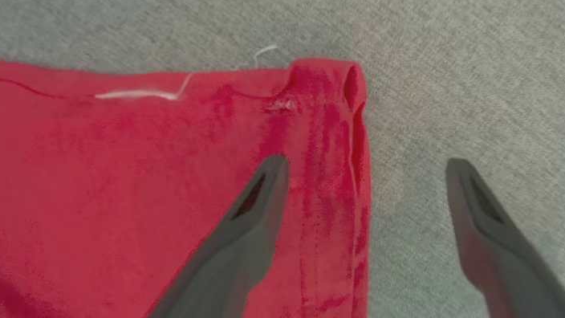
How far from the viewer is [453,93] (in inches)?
5.18

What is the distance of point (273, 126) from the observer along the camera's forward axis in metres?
0.136

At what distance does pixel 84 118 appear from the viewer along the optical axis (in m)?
0.146

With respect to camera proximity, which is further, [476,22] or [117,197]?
[117,197]

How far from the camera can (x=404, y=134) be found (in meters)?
0.136

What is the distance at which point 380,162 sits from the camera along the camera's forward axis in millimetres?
138

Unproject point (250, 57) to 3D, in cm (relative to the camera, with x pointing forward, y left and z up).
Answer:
(13.7, 1.1, 3.5)

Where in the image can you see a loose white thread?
[144, 93]

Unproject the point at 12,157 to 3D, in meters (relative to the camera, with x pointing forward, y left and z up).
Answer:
(0.152, 0.093, 0.001)

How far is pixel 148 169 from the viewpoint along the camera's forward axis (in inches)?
5.78

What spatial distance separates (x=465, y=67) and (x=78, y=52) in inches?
5.29

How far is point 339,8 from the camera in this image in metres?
0.131

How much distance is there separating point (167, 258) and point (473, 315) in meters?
0.115

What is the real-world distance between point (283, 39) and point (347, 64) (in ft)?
0.080

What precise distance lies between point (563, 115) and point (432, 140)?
5.0 cm

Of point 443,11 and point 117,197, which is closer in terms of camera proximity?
point 443,11

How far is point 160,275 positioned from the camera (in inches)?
6.00
